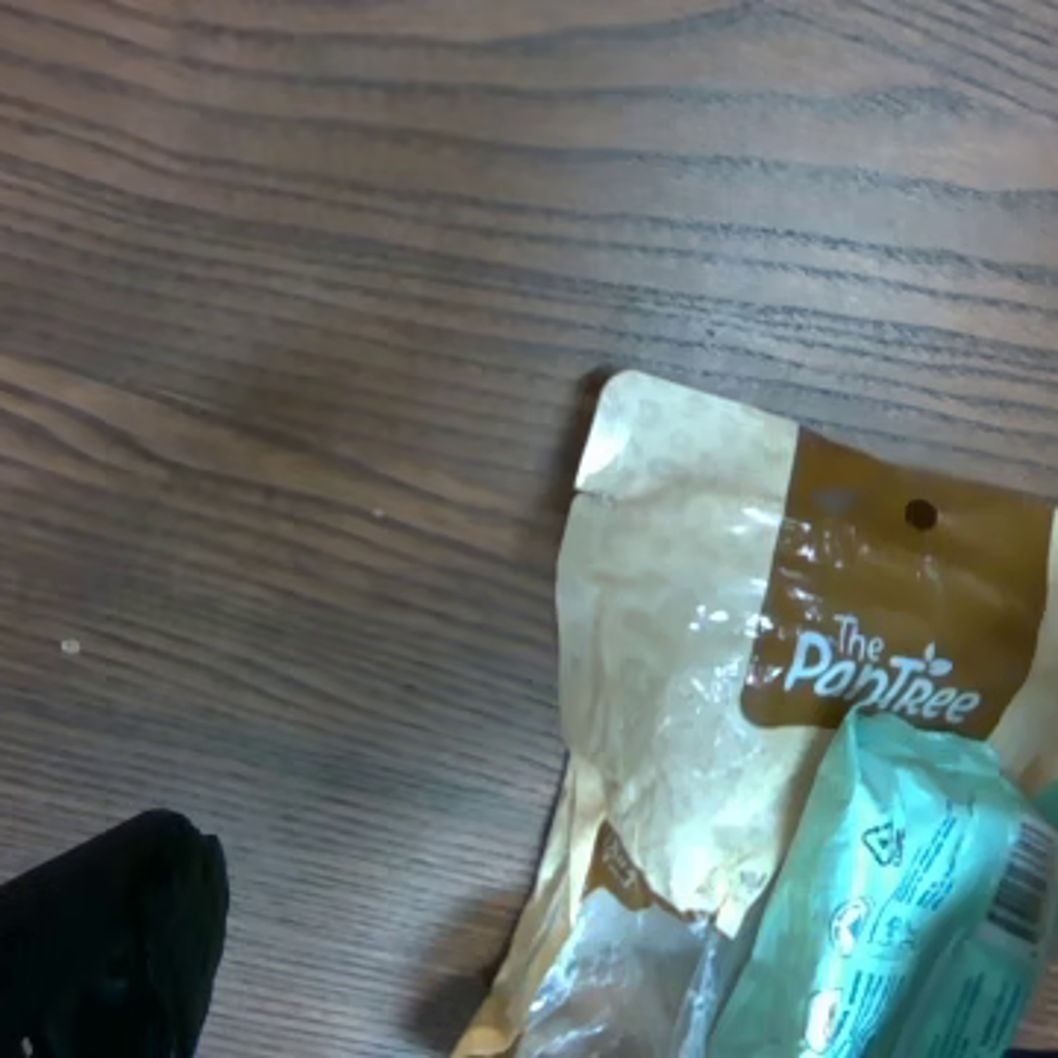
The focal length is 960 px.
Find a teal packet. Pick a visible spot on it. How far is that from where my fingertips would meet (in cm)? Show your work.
Where the fingertips would meet: pixel (664, 869), depth ~ 9.5 cm
Teal packet: pixel (936, 865), depth ~ 20.0 cm
Ahead = object depth - fingertip depth = 20.0 - 9.5 = 10.5 cm
Right of the fingertips ~ 5.6 cm
Down from the fingertips ~ 3.7 cm
Straight-line distance = sqrt(ahead**2 + right**2 + down**2) = sqrt(10.5**2 + 5.6**2 + 3.7**2) = 12.5 cm
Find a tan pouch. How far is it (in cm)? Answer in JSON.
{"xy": [803, 583], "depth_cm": 20.1}
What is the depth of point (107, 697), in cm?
22.0
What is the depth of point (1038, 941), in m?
0.212
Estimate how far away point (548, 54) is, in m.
0.203
